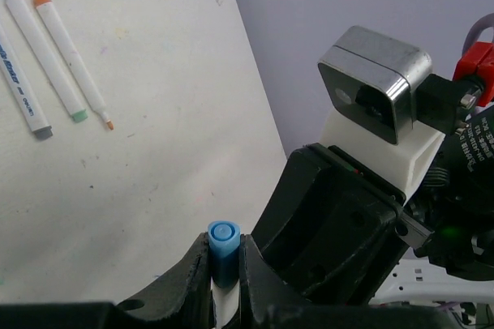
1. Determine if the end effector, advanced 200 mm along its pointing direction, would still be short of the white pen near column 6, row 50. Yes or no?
No.
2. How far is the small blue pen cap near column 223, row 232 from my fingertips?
My estimate: 27 mm.
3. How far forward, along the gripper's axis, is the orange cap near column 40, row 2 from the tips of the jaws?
That'd be 189 mm.
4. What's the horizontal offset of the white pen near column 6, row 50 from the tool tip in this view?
About 155 mm to the left, I think.
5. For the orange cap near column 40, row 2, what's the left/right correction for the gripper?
That's 151 mm to the left.
